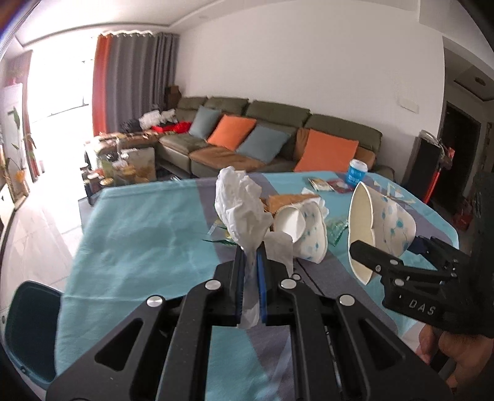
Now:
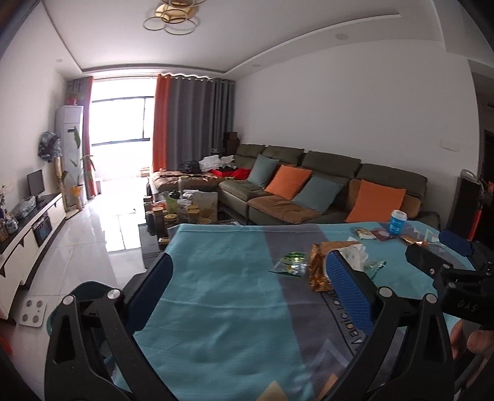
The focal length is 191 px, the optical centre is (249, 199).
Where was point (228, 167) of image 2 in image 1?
[169, 122]
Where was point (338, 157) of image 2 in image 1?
[285, 106]
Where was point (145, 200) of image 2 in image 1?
[82, 169]
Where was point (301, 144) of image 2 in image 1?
[246, 94]
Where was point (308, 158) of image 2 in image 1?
[253, 107]
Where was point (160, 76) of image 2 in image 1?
[100, 36]
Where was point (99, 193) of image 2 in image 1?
[43, 171]
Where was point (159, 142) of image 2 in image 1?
[99, 106]
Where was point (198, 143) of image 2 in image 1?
[139, 101]
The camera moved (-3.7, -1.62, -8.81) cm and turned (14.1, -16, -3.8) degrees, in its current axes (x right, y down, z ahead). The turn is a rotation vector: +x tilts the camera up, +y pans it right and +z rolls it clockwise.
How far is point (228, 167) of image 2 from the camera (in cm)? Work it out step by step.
Match in image 1: (169, 122)
Lens distortion: too large to triangulate
Estimated depth ≈ 304.4 cm
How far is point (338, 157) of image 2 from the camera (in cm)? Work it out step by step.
Match in image 1: (285, 106)
Lens distortion: too large to triangulate
Estimated depth ≈ 184.5 cm
